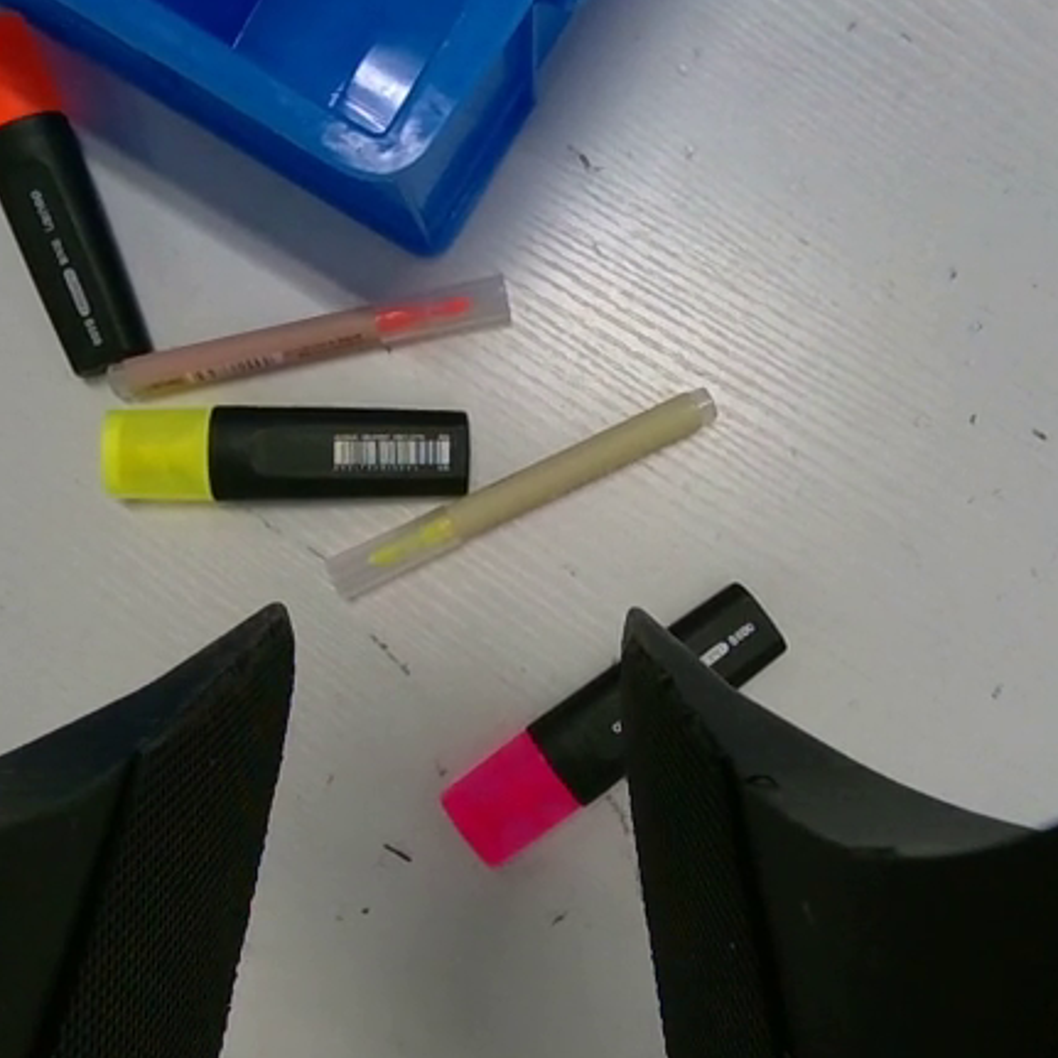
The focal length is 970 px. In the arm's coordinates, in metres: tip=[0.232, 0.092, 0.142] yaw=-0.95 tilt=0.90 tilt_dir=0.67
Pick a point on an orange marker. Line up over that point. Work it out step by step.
Orange marker: at (55, 192)
Going straight down, the gripper lands at: (501, 586)
Gap right in the picture ≈ -0.129 m
Gap up in the picture ≈ 0.112 m
Picture right, in the arm's axes = (cos(yaw), sin(yaw)) = (cos(-0.95), sin(-0.95)) = (0.582, -0.813)
Picture up, in the arm's axes = (-sin(yaw), cos(yaw)) = (0.813, 0.582)
Move = gap right × picture right + gap up × picture up = -0.129 × (0.582, -0.813) + 0.112 × (0.813, 0.582) = (0.016, 0.170) m
New position = tip + move = (0.232, 0.092) + (0.016, 0.170) = (0.248, 0.262) m
Distance to move = √(0.016² + 0.170²) = 0.171 m
Lined up to begin with (within 0.02 m)? 0.171 ≥ 0.02, so no
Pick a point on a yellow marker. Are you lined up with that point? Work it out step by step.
Yellow marker: at (285, 450)
Going straight down, the gripper lands at: (501, 586)
Gap right in the picture ≈ -0.059 m
Gap up in the picture ≈ 0.037 m
Picture right, in the arm's axes = (cos(yaw), sin(yaw)) = (cos(-0.95), sin(-0.95)) = (0.582, -0.813)
Picture up, in the arm's axes = (-sin(yaw), cos(yaw)) = (0.813, 0.582)
Move = gap right × picture right + gap up × picture up = -0.059 × (0.582, -0.813) + 0.037 × (0.813, 0.582) = (-0.004, 0.070) m
New position = tip + move = (0.232, 0.092) + (-0.004, 0.070) = (0.228, 0.162) m
Distance to move = √((-0.004)² + 0.070²) = 0.070 m
Lined up (within 0.02 m)? 0.070 ≥ 0.02, so no
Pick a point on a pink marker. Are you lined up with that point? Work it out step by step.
Pink marker: at (580, 742)
Going straight down, the gripper lands at: (501, 586)
Gap right in the picture ≈ 0.023 m
Gap up in the picture ≈ -0.042 m
Picture right, in the arm's axes = (cos(yaw), sin(yaw)) = (cos(-0.95), sin(-0.95)) = (0.582, -0.813)
Picture up, in the arm's axes = (-sin(yaw), cos(yaw)) = (0.813, 0.582)
Move = gap right × picture right + gap up × picture up = 0.023 × (0.582, -0.813) + (-0.042) × (0.813, 0.582) = (-0.021, -0.043) m
New position = tip + move = (0.232, 0.092) + (-0.021, -0.043) = (0.211, 0.049) m
Distance to move = √((-0.021)² + (-0.043)²) = 0.048 m
Lined up (within 0.02 m)? 0.048 ≥ 0.02, so no
